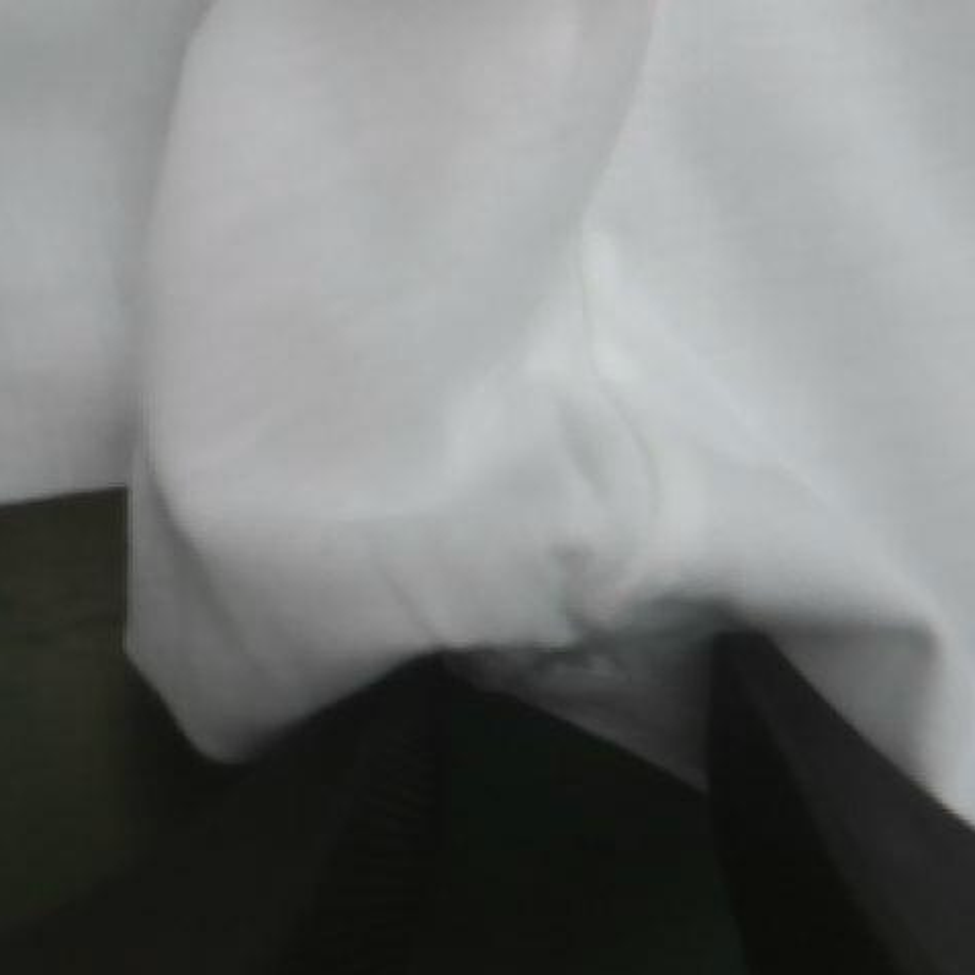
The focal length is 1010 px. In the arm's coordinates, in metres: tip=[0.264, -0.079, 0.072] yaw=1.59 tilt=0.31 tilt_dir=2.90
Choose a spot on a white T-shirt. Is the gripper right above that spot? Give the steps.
White T-shirt: pixel (438, 411)
Spot straight below the gripper: (588, 705)
Error right in the image ≈ -0.015 m
Error up in the image ≈ 0.035 m
Image right, in the arm's axes = (cos(yaw), sin(yaw)) = (cos(1.59), sin(1.59)) = (-0.019, 1.000)
Image up, in the arm's axes = (-sin(yaw), cos(yaw)) = (-1.000, -0.019)
Move = error right × image right + error up × image up = -0.015 × (-0.019, 1.000) + 0.035 × (-1.000, -0.019) = (-0.035, -0.016) m
Target = tip + move = (0.264, -0.079) + (-0.035, -0.016) = (0.229, -0.095) m
Length of the move = √((-0.035)² + (-0.016)²) = 0.038 m
Lined up (within 0.02 m)? 0.038 ≥ 0.02, so no
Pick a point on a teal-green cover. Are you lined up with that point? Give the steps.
Teal-green cover: pixel (13, 675)
Spot straight below the gripper: (588, 705)
Error right in the image ≈ -0.063 m
Error up in the image ≈ 0.008 m
Image right, in the arm's axes = (cos(yaw), sin(yaw)) = (cos(1.59), sin(1.59)) = (-0.019, 1.000)
Image up, in the arm's axes = (-sin(yaw), cos(yaw)) = (-1.000, -0.019)
Move = error right × image right + error up × image up = -0.063 × (-0.019, 1.000) + 0.008 × (-1.000, -0.019) = (-0.007, -0.063) m
Target = tip + move = (0.264, -0.079) + (-0.007, -0.063) = (0.257, -0.142) m
Length of the move = √((-0.007)² + (-0.063)²) = 0.063 m
Lined up (within 0.02 m)? 0.063 ≥ 0.02, so no
